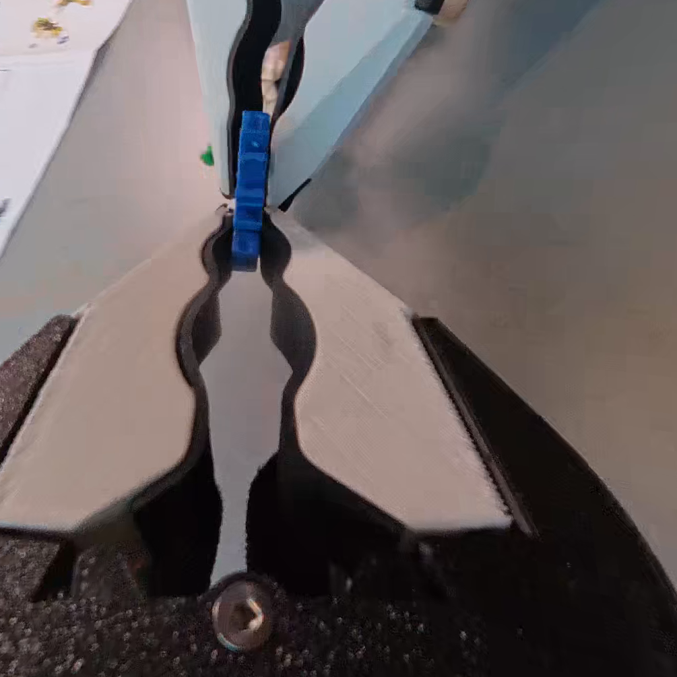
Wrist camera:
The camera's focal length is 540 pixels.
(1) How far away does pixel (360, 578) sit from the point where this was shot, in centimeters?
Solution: 6.4
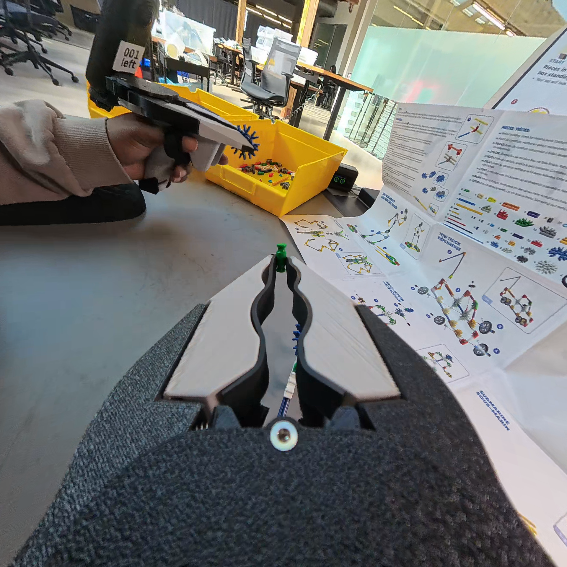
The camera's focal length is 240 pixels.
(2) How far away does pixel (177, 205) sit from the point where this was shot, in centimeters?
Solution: 39.8
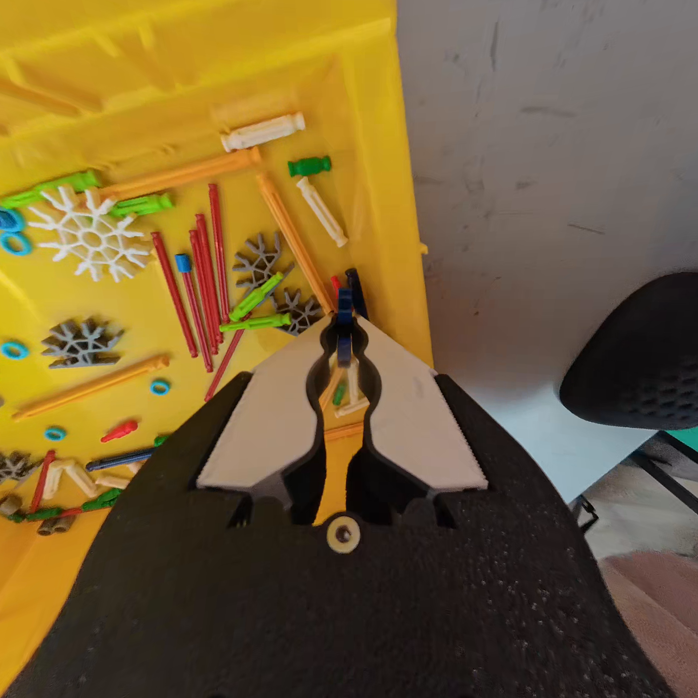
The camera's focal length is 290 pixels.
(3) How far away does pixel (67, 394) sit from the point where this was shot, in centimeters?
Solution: 15.5
